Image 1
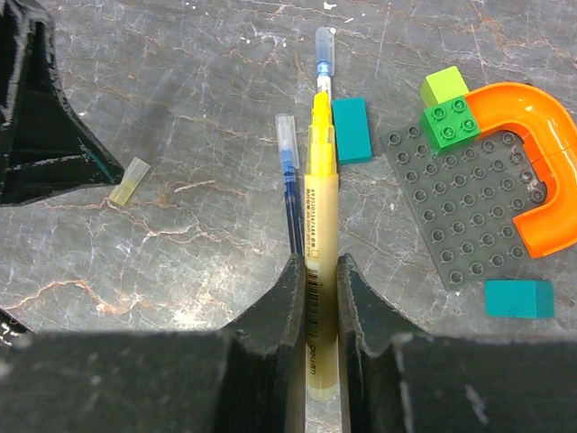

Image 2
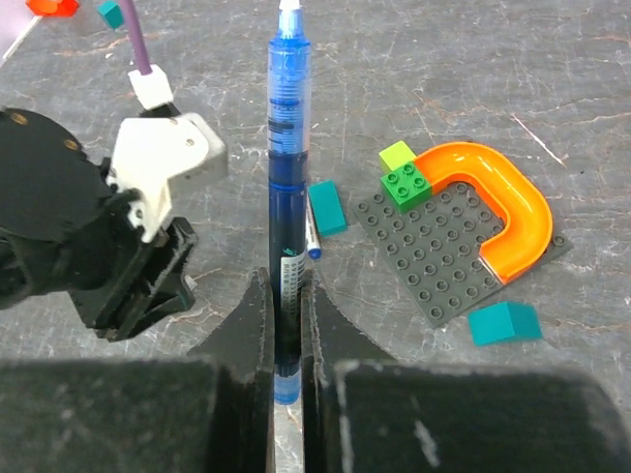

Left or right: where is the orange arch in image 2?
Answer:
right
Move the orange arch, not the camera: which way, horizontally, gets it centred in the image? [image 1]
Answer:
left
